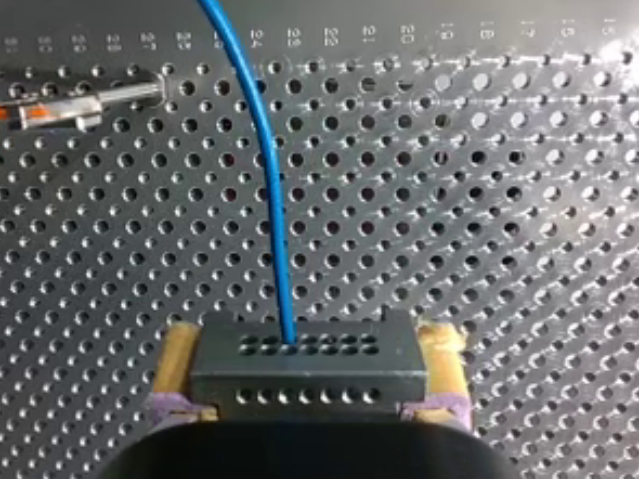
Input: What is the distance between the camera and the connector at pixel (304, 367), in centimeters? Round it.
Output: Depth: 11 centimeters.
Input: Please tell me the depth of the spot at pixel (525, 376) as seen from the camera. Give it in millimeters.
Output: 393 millimeters from the camera.
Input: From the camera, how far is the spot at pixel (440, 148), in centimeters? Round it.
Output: 36 centimeters.
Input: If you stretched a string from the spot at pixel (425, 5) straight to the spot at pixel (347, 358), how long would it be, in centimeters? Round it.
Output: I'd say 27 centimeters.
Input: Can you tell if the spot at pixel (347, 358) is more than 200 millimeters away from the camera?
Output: no
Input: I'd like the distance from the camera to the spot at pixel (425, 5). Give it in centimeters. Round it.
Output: Approximately 34 centimeters.
